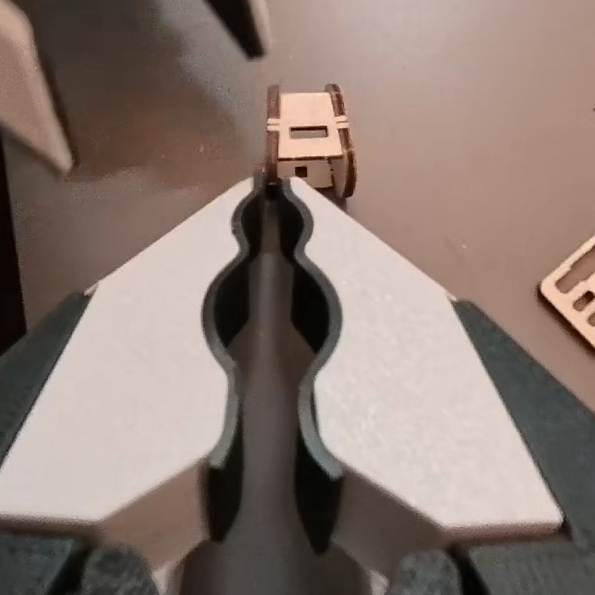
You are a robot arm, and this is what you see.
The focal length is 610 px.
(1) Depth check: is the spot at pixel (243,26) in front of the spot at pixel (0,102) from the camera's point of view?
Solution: No
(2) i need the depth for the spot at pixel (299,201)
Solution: About 5 inches
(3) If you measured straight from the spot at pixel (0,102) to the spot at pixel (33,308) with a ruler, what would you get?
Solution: About 3 inches
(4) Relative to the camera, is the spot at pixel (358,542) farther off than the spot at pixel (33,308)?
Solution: No
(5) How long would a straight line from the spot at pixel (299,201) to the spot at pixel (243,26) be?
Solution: About 2 inches
